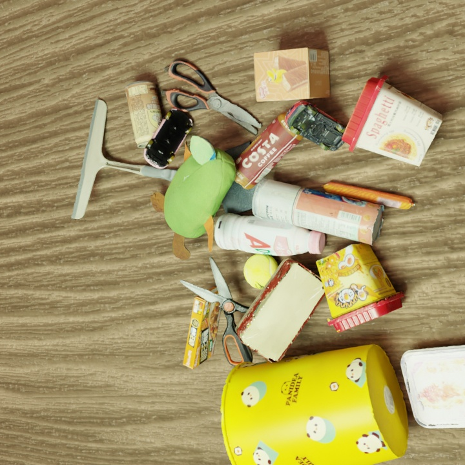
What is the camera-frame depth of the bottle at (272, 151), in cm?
101.8
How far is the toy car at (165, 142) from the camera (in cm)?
108.8
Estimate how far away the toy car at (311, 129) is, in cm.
95.6
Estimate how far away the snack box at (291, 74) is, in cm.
96.2
